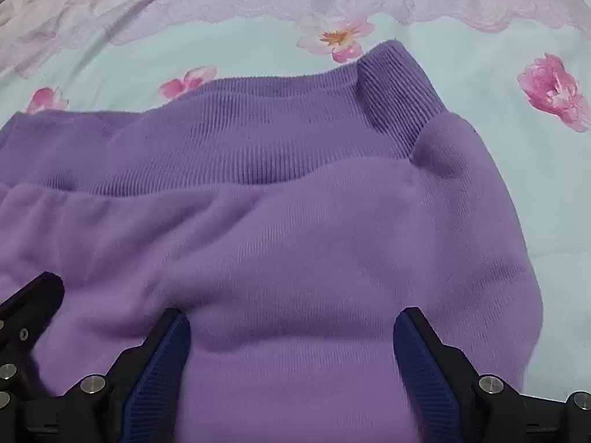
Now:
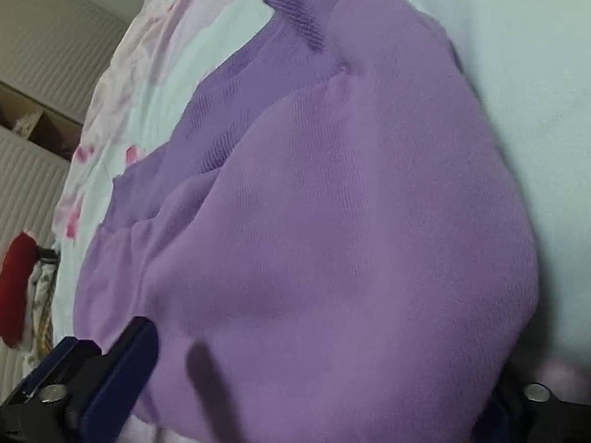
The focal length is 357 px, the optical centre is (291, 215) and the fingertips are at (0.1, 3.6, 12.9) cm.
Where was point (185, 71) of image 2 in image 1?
[166, 51]
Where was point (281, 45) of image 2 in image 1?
[335, 100]
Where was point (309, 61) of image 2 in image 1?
[367, 130]
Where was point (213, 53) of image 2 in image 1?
[213, 55]
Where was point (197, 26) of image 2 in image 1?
[193, 15]
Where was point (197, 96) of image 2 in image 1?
[216, 91]
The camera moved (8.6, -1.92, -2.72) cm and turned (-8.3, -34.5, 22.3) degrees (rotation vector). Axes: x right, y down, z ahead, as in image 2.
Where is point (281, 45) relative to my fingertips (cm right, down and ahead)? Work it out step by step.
In image 1: (335, 100)
Lens distortion: large, but it has little effect on this depth
Without the rotation = (335, 100) rotated by (8.3, 34.5, -22.3) degrees = (527, -64)
Shift in x = 527 − 281 = 246 px
Pixels from centre = 527 − 291 = 236 px
Depth = (focal length × move right − pixels from centre × move ahead) / shift = (357 × 8.6 − 236 × (-2.72)) / 246 = (3070.2 − (-641.92)) / 246 = 3712.12 / 246 = 15.1 cm
Right of the camera ≈ -0.4 cm
Down from the camera ≈ -7.9 cm
Offset = (right, down, depth) − fingertips = (-0.4, -7.9, 15.1) − (0.1, 3.6, 12.9) = (-0.5, -11.5, 2.2) cm
Would the fingertips close on that exact spot? no
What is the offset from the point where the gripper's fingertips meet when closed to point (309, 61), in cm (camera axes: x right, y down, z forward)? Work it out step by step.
In image 1: (367, 130)
Lens distortion: small
Without the rotation = (367, 130) rotated by (8.3, 34.5, -22.3) degrees = (596, -59)
Shift in x = 596 − 309 = 287 px
Pixels from centre = 596 − 291 = 305 px
Depth = (focal length × move right − pixels from centre × move ahead) / shift = (357 × 8.6 − 305 × (-2.72)) / 287 = (3070.2 − (-829.6)) / 287 = 3899.8 / 287 = 13.6 cm
Right of the camera ≈ 0.8 cm
Down from the camera ≈ -6.3 cm
Offset = (right, down, depth) − fingertips = (0.8, -6.3, 13.6) − (0.1, 3.6, 12.9) = (0.7, -9.9, 0.7) cm
Would the fingertips close on that exact spot? no
